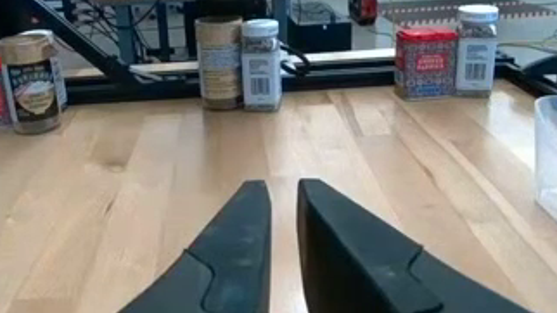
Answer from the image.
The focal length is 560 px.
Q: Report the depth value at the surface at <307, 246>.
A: 100 millimetres.
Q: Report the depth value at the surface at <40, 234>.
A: 444 millimetres.
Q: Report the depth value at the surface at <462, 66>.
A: 701 millimetres.
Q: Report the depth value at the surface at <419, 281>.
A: 69 millimetres.
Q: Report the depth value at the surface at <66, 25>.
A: 711 millimetres.
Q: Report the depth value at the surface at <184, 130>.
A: 641 millimetres.
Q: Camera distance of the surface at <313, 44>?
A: 2411 millimetres.
